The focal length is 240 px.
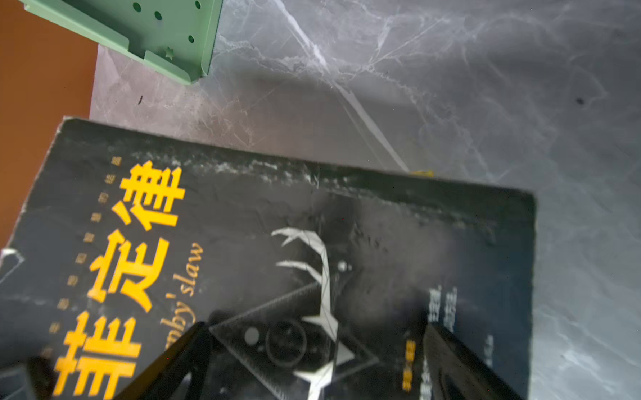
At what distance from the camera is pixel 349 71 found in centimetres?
16.5

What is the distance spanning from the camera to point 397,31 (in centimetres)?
15.1

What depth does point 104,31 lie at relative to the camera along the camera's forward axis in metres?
0.161

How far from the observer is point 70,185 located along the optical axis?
0.332 feet

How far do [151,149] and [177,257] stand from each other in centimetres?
4.7

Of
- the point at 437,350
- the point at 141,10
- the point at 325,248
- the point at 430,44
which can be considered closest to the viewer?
the point at 437,350

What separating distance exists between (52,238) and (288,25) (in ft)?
0.632

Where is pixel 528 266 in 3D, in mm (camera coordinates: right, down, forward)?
(81, 24, 96)

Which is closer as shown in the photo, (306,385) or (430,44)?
(306,385)

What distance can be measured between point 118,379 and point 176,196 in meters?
0.068

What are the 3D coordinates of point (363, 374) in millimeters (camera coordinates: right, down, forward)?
(17, 64, 96)

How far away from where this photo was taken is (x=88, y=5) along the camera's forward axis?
0.155 m

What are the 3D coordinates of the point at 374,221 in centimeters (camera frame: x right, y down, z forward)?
(2.4, 0.9, 10.8)

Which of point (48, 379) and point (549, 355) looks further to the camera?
point (549, 355)

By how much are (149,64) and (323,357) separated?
23.3 centimetres

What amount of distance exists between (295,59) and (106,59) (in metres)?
0.339

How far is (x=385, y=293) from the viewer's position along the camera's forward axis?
102 mm

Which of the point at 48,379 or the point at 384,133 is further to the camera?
the point at 384,133

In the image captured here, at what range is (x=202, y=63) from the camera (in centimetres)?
22.9

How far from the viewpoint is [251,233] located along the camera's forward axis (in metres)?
0.105

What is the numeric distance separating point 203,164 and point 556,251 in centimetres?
16.5

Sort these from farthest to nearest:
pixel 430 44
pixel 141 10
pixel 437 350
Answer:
1. pixel 141 10
2. pixel 430 44
3. pixel 437 350

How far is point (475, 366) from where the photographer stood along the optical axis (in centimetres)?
7.0
